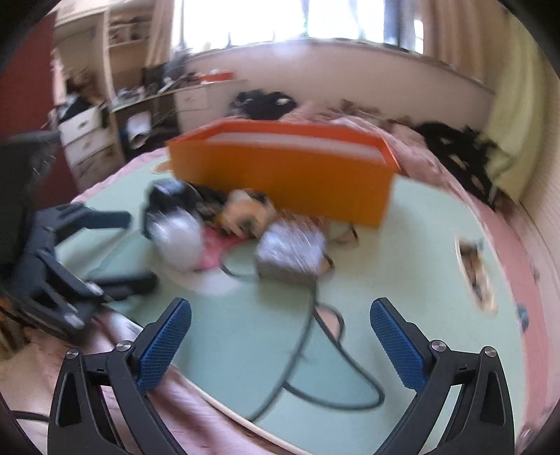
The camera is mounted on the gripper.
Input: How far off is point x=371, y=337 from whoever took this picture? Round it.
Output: About 0.1 m
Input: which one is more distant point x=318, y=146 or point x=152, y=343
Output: Point x=318, y=146
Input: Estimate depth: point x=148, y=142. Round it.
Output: About 1.4 m
